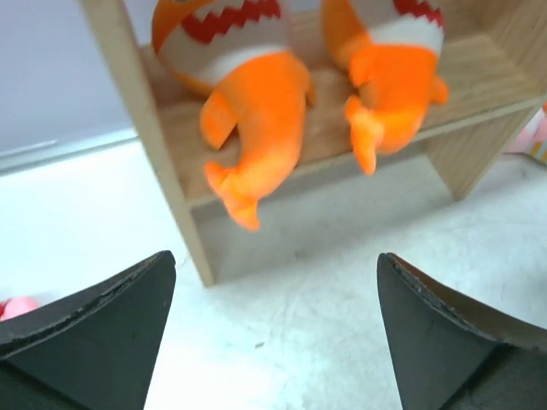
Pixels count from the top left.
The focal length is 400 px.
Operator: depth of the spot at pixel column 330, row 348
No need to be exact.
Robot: about 47 centimetres
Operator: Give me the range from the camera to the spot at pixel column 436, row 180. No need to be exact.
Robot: about 60 centimetres
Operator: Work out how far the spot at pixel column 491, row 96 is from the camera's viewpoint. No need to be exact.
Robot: about 39 centimetres
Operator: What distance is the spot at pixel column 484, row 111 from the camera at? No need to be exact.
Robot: about 38 centimetres
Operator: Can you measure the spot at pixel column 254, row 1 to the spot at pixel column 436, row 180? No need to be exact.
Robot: about 41 centimetres
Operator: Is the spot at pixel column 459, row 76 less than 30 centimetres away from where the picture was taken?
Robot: no
